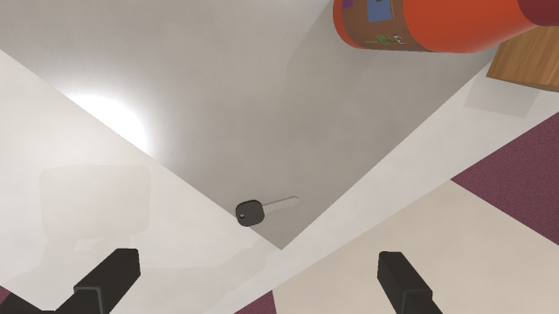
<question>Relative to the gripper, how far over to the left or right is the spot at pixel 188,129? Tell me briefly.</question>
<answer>Close to 5.2 cm to the left.</answer>
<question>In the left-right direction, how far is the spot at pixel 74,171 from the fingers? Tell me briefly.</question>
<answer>12.6 cm to the left.</answer>
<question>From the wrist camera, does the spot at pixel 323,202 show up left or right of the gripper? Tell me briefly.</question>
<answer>Right, no doubt.</answer>
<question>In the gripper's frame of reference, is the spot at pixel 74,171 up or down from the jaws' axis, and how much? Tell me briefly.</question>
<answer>Go 2.8 cm up.</answer>
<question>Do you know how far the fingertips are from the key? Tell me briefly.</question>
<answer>About 8.8 cm.</answer>
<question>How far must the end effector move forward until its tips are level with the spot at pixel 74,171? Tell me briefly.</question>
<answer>Roughly 6.2 cm ahead of the tips.</answer>
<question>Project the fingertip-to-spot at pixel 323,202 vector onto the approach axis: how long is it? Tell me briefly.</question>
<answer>Approx. 10.0 cm.</answer>
